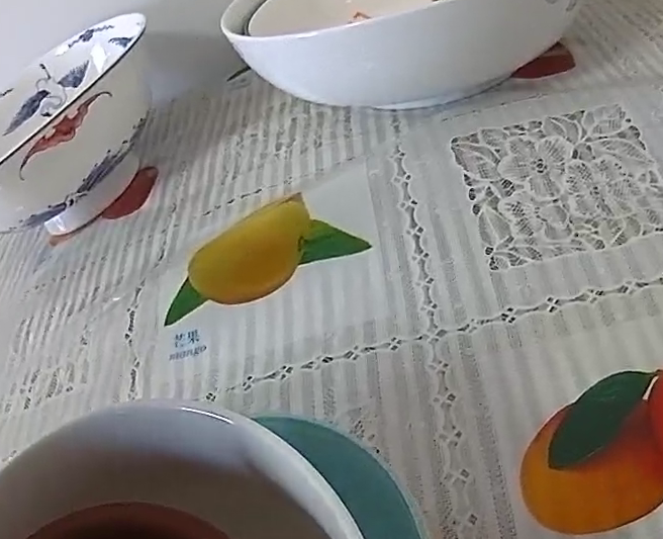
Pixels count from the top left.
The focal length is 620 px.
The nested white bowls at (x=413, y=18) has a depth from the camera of 0.241 m.
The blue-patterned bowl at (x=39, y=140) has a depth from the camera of 0.295 m.
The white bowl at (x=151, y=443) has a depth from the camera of 0.132 m.
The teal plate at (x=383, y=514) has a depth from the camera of 0.127 m.
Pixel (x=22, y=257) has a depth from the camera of 0.386 m.
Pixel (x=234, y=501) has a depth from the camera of 0.125 m.
